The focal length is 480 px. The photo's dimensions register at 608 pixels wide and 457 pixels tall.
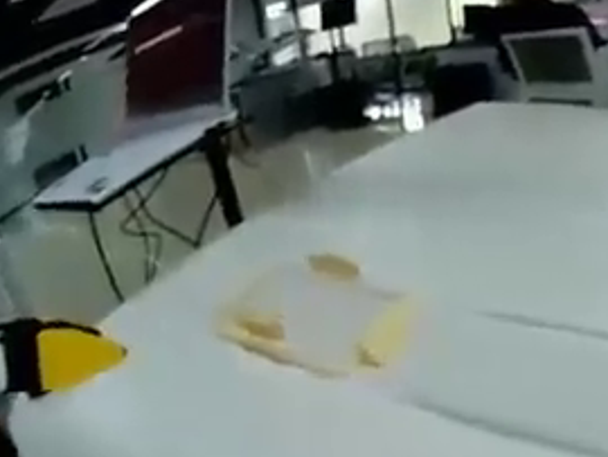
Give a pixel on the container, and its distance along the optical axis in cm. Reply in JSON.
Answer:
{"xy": [320, 316], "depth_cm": 41.2}

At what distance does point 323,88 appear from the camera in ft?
17.524

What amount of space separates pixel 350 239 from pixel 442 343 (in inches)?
9.08

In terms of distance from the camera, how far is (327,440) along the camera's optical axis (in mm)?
280

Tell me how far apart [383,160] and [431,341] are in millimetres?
526

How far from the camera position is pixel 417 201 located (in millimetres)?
603

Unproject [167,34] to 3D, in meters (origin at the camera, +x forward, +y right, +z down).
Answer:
(0.787, -0.265, -0.345)

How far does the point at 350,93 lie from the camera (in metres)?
5.219

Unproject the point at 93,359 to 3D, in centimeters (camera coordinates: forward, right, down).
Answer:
(21.8, -11.0, 5.6)

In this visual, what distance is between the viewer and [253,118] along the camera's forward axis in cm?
532.3

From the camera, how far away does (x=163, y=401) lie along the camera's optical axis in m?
0.373

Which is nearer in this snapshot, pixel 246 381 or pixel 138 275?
pixel 246 381

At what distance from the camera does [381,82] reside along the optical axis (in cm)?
516.7

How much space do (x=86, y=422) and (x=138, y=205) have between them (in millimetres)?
703

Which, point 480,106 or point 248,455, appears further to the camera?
point 480,106

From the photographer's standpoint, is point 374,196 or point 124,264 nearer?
point 374,196

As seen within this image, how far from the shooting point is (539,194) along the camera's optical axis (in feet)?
1.756

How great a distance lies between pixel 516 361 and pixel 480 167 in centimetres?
44.1
